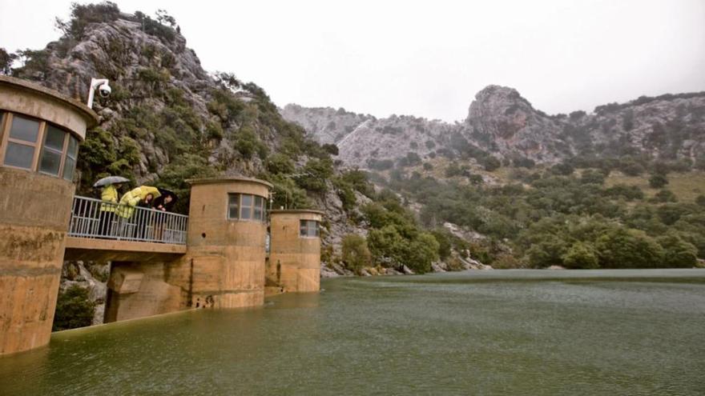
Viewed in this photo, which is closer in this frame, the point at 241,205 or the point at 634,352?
the point at 634,352

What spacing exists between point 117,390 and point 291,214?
17876 mm

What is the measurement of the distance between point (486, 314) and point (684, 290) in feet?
69.4

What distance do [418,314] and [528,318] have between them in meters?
3.96

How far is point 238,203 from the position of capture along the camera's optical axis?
48.5 ft

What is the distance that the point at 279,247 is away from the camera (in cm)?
2339

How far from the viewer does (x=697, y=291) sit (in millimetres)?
24359

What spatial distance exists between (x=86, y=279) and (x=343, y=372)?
21.3 meters

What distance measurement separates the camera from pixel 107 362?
7062 millimetres

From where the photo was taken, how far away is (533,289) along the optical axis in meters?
27.5

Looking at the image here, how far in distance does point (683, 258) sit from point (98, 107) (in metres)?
97.3

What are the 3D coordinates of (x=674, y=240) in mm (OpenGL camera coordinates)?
(63133, -8334, -71938)

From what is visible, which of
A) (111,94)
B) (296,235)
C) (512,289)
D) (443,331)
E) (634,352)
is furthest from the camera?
(111,94)

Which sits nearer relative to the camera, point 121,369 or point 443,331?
point 121,369

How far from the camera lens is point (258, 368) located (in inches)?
266

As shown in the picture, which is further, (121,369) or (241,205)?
(241,205)

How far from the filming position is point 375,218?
68688mm

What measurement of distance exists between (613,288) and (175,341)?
99.5 ft

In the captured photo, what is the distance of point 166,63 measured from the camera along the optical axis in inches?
2399

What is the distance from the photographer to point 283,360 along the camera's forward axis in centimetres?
733

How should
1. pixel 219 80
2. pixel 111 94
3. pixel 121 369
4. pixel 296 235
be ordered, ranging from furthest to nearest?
pixel 219 80 → pixel 111 94 → pixel 296 235 → pixel 121 369

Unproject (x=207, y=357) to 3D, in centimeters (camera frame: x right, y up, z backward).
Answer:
(-297, -327, -752)

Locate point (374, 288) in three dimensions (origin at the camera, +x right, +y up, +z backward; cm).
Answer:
(167, -688, -2786)
